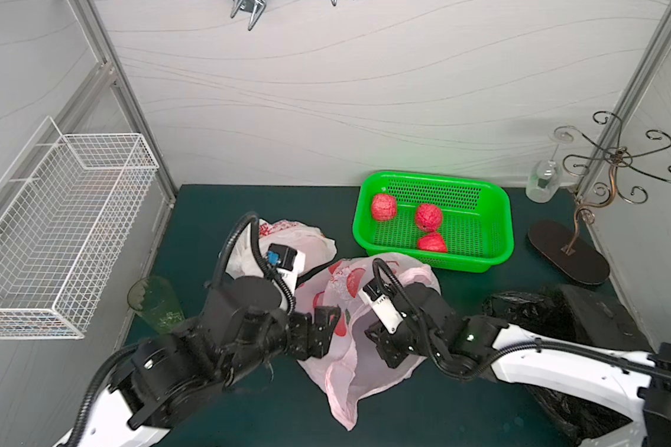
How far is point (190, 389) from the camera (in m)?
0.42
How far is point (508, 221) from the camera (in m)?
1.05
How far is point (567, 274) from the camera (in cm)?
103.7
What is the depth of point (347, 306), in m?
0.84
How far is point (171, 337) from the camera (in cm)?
46.1
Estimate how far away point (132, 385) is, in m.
0.43
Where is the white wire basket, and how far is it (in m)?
(77, 198), 0.779 m
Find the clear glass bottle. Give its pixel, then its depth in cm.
(544, 182), 97.8 cm
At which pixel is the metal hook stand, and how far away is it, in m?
(620, 160), 0.858 m
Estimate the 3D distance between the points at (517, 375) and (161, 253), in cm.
92.0
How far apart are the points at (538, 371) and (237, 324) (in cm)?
36.1
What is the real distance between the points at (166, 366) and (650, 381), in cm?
49.7
